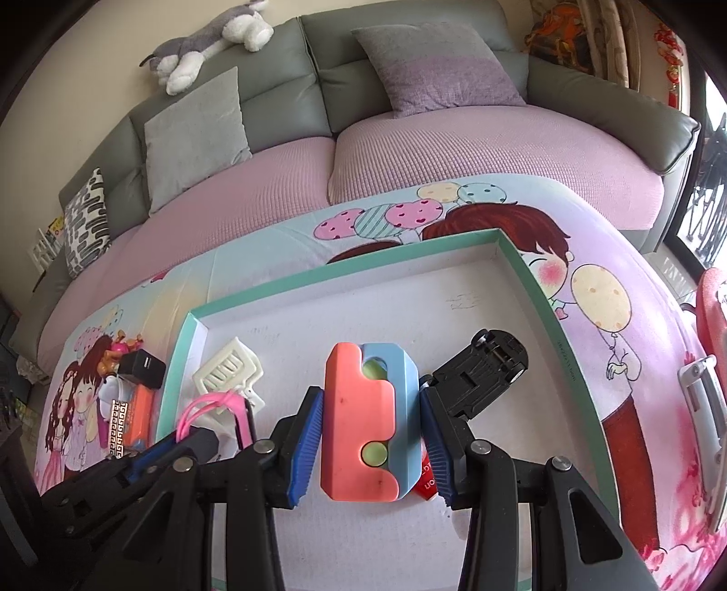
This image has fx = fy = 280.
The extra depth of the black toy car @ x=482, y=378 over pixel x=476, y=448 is 6cm.
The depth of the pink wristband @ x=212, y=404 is 13cm.
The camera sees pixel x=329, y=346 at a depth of 20cm.
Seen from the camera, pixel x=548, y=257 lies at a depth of 20cm.
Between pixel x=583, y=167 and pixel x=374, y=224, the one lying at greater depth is pixel x=583, y=167.
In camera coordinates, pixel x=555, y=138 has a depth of 37cm.
